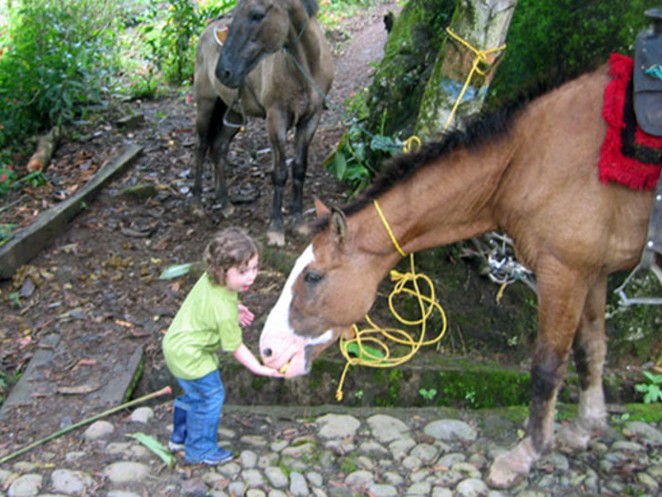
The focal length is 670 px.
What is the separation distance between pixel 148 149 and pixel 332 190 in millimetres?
2581

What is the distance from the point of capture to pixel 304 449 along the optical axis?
377cm

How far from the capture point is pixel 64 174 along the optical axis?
725 centimetres

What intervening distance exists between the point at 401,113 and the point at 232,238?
3.00 meters

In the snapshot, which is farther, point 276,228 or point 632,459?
point 276,228

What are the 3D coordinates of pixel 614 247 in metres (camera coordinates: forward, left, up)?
(3.25, -1.36, 0.01)

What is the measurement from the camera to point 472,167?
3395mm

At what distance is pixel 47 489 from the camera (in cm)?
332

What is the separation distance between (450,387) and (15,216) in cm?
444

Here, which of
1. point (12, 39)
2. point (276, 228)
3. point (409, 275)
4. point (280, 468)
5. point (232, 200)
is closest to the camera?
point (280, 468)

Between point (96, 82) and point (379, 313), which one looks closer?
point (379, 313)

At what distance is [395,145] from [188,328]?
2.03 meters

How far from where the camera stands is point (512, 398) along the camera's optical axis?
430 centimetres

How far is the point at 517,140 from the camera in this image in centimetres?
337

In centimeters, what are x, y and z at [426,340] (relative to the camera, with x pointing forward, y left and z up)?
(465, -66, -63)

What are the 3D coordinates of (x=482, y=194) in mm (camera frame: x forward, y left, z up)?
(3432, -771, 274)

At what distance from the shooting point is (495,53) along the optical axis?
416 cm

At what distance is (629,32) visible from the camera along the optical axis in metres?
4.35

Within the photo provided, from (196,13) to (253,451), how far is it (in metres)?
8.32

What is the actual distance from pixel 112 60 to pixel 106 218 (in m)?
4.63

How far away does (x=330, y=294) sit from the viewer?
342cm

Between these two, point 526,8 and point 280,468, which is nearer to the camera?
point 280,468

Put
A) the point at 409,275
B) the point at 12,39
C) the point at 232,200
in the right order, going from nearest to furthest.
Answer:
the point at 409,275 < the point at 232,200 < the point at 12,39
